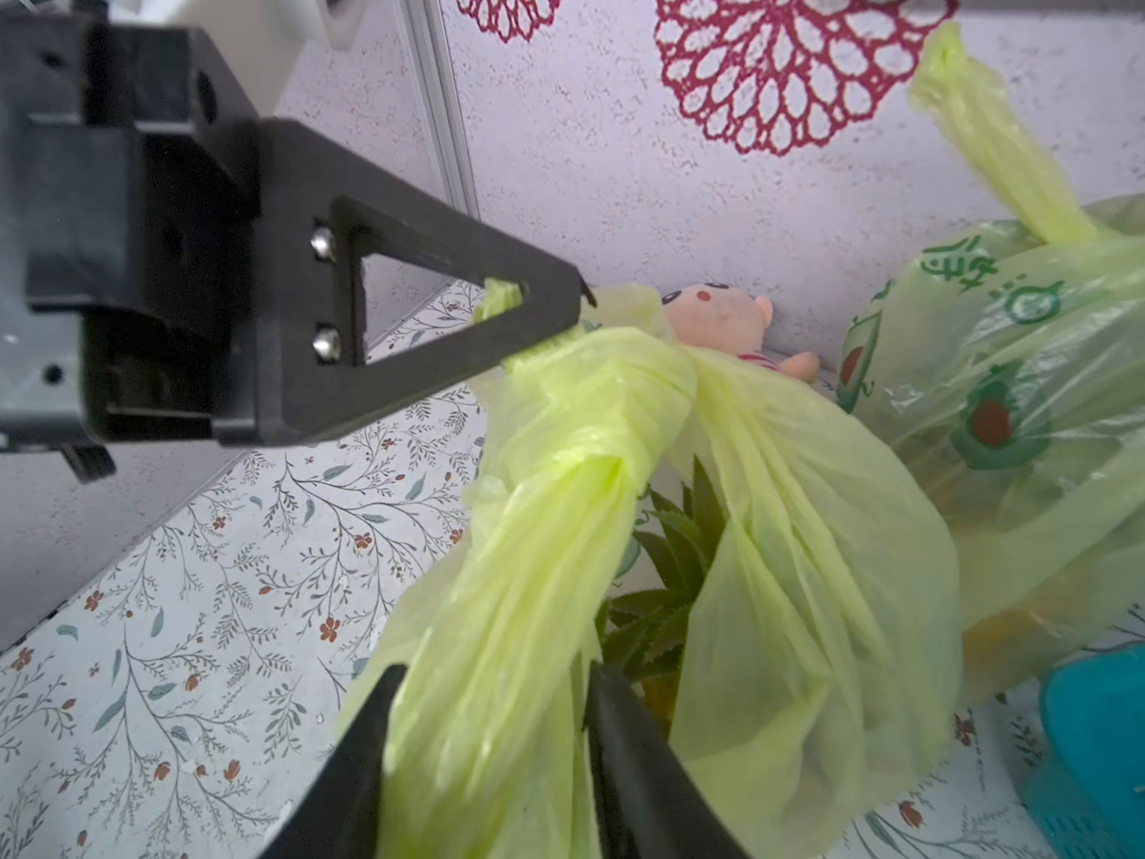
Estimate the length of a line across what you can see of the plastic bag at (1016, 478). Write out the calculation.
Physical span ≈ 26.0 cm
Edges: (1016, 119), (1016, 682)
Apparent span = 682 − 119 = 563 px
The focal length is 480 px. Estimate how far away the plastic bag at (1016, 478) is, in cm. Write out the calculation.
Depth = focal length × physical span / apparent span = 480 × 26.0 / 563 = 22.2 cm
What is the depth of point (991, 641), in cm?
25.1
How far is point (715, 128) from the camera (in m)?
0.442
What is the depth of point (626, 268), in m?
0.603
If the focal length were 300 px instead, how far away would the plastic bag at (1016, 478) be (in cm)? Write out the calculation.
Depth = focal length × physical span / apparent span = 300 × 26.0 / 563 = 13.9 cm
